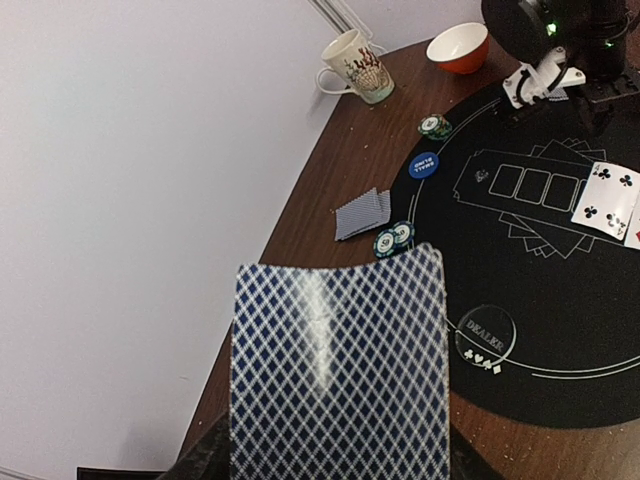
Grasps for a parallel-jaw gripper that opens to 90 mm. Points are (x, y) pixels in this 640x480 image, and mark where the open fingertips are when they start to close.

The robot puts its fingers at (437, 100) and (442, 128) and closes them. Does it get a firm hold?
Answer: No

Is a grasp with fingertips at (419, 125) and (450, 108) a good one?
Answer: No

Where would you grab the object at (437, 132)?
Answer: [[421, 139], [455, 124]]

